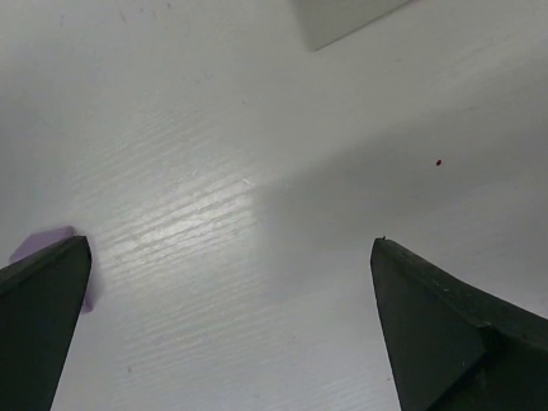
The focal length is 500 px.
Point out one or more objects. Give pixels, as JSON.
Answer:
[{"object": "lavender block", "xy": [48, 237]}]

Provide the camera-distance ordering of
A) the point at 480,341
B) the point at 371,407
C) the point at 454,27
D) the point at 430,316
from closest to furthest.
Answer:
1. the point at 480,341
2. the point at 430,316
3. the point at 454,27
4. the point at 371,407

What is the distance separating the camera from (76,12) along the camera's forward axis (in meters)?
0.280

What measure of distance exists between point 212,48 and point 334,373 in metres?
0.189

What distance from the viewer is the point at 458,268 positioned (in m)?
0.260

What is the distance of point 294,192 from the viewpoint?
0.269 m

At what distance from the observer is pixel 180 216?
280mm

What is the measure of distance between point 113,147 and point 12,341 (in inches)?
7.72

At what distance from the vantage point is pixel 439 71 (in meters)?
0.253

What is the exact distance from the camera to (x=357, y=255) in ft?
0.875

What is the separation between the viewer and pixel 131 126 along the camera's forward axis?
28.0 cm

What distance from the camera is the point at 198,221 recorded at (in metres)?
0.278

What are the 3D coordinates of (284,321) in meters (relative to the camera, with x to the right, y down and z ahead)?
(0.006, 0.063, 0.275)

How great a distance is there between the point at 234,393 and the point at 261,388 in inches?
0.65

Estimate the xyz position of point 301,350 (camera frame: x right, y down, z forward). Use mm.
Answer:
(14, 79, 275)

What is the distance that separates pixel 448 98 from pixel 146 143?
16.4cm

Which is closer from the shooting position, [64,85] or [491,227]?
[491,227]
